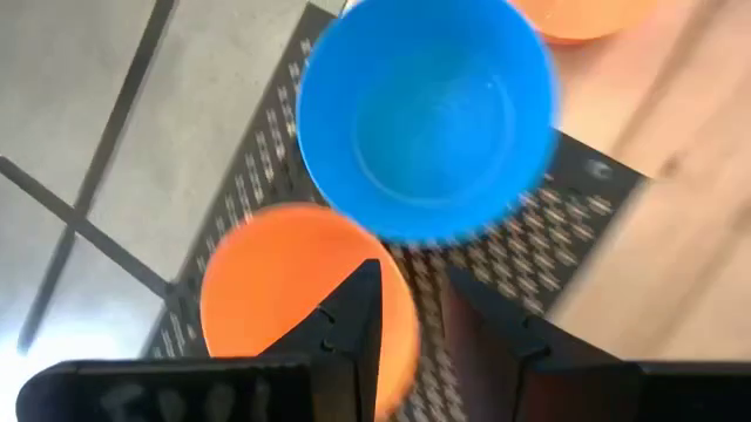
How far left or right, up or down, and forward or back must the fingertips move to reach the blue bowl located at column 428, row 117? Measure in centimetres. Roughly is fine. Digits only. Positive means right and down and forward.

(2, -3, 11)

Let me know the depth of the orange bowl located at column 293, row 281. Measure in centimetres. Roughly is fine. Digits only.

22

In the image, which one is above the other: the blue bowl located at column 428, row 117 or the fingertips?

the blue bowl located at column 428, row 117

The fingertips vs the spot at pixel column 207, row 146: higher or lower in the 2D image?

lower

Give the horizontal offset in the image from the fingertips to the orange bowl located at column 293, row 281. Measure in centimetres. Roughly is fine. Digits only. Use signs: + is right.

-6

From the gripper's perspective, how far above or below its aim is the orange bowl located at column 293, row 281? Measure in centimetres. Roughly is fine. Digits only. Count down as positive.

5

